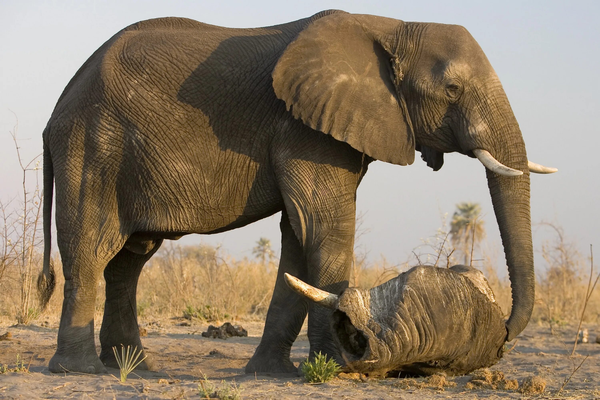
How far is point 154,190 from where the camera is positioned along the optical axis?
37.6 ft

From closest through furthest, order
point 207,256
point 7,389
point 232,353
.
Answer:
1. point 7,389
2. point 232,353
3. point 207,256

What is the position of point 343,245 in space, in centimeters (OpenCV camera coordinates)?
(33, 35, 1100)

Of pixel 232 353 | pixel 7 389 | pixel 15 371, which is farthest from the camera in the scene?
pixel 232 353

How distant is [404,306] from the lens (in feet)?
32.8

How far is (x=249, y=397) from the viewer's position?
8398 millimetres

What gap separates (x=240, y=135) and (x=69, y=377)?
7.83ft

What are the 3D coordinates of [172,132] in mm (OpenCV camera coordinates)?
(-1006, -532, 11297)

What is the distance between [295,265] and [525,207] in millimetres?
2410

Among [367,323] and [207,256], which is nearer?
[367,323]

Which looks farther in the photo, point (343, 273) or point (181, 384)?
point (343, 273)

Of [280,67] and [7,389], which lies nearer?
[7,389]

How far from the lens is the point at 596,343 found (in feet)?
62.7

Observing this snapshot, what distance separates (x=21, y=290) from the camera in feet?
60.3

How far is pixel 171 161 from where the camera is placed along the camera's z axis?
11.3 m

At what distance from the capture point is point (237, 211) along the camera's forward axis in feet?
38.6

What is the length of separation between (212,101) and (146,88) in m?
0.55

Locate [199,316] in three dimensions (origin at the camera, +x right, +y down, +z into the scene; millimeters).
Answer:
(-1503, 1746, 21469)

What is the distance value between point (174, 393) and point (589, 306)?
22.1 m

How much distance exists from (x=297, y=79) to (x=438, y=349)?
7.74ft

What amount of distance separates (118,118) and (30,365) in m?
2.48

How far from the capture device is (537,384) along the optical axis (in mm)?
9547

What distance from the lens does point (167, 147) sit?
37.1ft
